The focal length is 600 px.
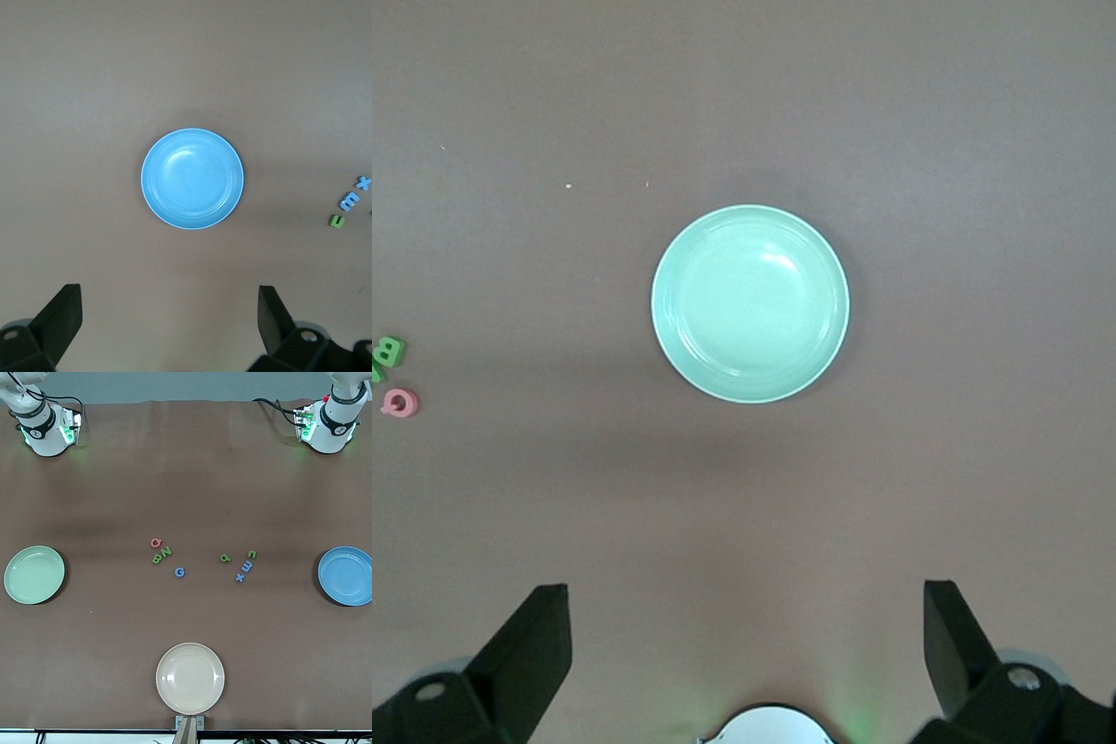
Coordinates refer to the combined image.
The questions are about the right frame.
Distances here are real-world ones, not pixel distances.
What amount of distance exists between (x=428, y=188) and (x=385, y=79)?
0.362 feet

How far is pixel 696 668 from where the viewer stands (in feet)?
2.335

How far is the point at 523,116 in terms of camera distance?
24.28 inches

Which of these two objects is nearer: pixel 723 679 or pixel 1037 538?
pixel 1037 538

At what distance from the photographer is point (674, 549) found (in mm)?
686

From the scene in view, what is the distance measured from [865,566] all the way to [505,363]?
0.455 meters

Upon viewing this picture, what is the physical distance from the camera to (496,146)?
62.5 cm

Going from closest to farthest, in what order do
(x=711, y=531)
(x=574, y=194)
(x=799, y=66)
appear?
(x=799, y=66) → (x=574, y=194) → (x=711, y=531)

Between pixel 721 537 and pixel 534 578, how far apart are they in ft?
0.749

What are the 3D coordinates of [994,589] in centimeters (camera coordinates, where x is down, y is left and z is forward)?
(24.6, -28.2, 65.4)

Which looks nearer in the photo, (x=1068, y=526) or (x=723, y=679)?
(x=1068, y=526)

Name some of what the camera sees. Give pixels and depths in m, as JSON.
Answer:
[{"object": "green plate", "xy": [752, 302], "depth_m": 0.623}]

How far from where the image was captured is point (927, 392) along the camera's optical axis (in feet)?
2.042

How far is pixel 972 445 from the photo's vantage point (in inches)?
24.70

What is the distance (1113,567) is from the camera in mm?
635

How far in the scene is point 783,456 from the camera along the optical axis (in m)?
0.652

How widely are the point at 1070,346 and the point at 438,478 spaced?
70.8 cm

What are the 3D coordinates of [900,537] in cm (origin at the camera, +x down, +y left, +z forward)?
(18.4, -17.3, 65.5)
